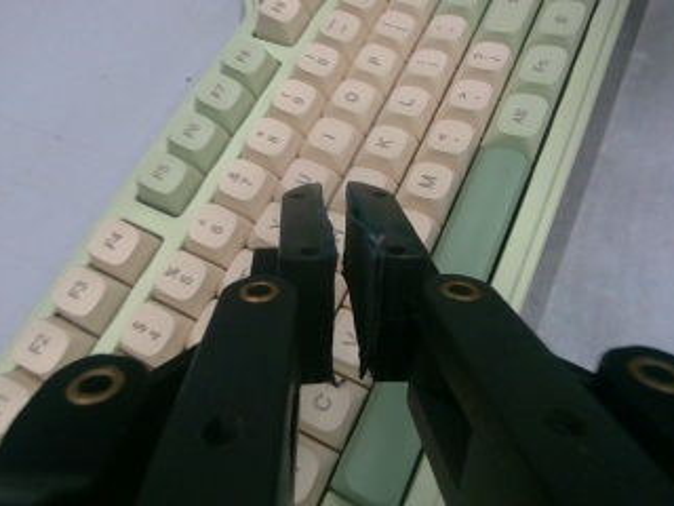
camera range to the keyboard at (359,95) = 16.6 centimeters
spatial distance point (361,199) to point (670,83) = 15.9 centimeters
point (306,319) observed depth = 8.6 centimeters
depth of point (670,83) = 18.8 centimeters
